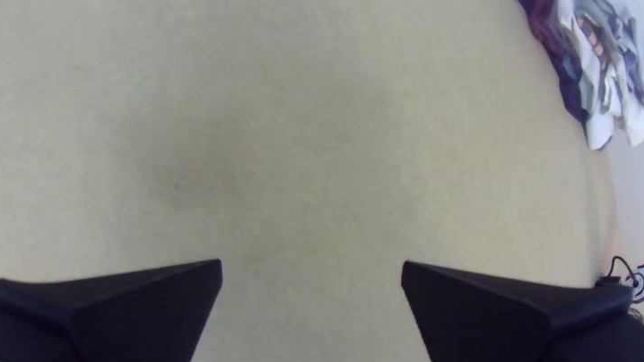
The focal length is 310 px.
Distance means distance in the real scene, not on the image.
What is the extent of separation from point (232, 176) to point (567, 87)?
0.553 metres

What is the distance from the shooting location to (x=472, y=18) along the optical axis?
319mm

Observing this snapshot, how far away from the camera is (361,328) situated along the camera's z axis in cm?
20.1

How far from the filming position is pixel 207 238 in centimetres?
17.2

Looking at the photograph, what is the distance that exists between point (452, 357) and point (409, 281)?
0.112ft

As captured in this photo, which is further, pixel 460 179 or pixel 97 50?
pixel 460 179

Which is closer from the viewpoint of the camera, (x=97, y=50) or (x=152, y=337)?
(x=152, y=337)

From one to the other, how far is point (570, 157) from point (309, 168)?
0.446 m

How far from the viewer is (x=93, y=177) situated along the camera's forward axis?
15.0 cm

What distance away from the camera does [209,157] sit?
0.180 m

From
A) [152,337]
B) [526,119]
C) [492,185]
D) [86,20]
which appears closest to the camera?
[152,337]

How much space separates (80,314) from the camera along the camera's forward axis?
0.039 m

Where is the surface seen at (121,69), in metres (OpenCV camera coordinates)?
(-0.131, -0.075, 0.164)

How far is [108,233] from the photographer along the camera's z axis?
14.9 cm

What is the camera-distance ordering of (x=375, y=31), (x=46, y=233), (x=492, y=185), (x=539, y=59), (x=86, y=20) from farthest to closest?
(x=539, y=59) > (x=492, y=185) > (x=375, y=31) > (x=86, y=20) > (x=46, y=233)

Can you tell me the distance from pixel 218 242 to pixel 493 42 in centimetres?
39.0

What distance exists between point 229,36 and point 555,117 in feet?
1.518

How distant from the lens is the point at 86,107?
15.2 centimetres

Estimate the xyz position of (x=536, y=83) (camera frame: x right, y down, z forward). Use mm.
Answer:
(319, -146, 362)

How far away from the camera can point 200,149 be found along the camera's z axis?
0.586 feet

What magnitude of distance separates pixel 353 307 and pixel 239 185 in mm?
113

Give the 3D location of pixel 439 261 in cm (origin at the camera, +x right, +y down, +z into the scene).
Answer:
(9.8, 6.5, 23.7)
